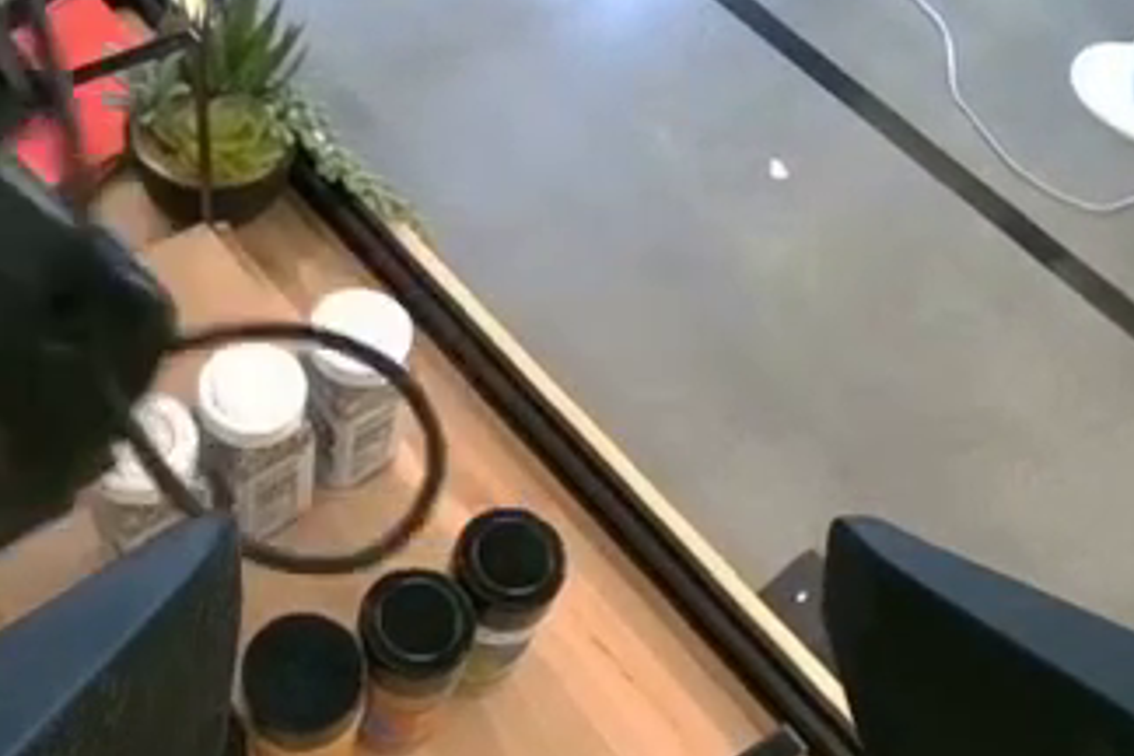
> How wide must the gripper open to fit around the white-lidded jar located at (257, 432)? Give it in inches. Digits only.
1.8
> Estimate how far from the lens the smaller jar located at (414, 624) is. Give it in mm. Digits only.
421
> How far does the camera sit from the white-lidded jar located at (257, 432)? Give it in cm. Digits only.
46.1
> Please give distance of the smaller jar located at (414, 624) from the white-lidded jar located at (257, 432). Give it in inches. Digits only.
4.0
